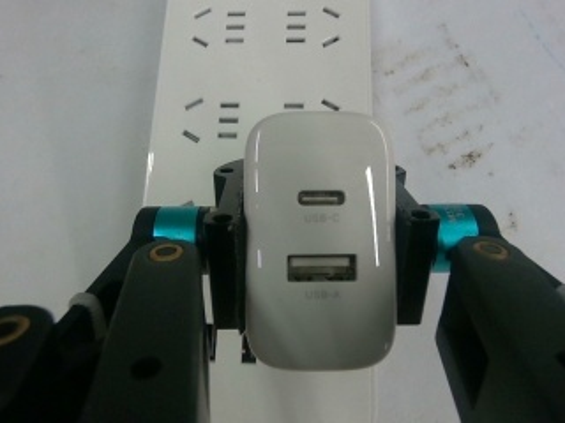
- The white UGREEN charger width? Use metres. Just the number.
= 0.034
- How far does the camera sit from the white UGREEN charger? Use metres. Just the number.
= 0.092
- Need the white UGREEN charger's length. Use metres. Just the number.
= 0.061
- Distance of the power strip at [263, 59] from the lens? Use metres. Just the number.
= 0.154
